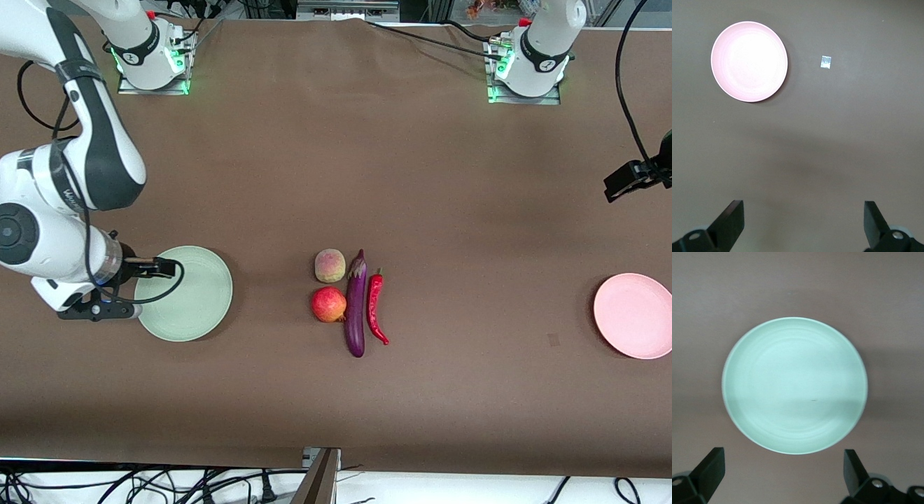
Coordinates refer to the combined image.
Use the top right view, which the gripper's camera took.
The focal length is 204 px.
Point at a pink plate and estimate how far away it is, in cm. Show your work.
Position in the image: (749, 61)
Endpoints: (749, 21), (749, 102)
Apparent span = 102 - 21 = 81 px
Physical span ≈ 19.8 cm
Depth = focal length · physical span / apparent span = 204 · 19.8 / 81 = 49.9 cm
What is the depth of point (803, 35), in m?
0.52
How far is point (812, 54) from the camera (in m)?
0.53
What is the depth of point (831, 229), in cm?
59.7
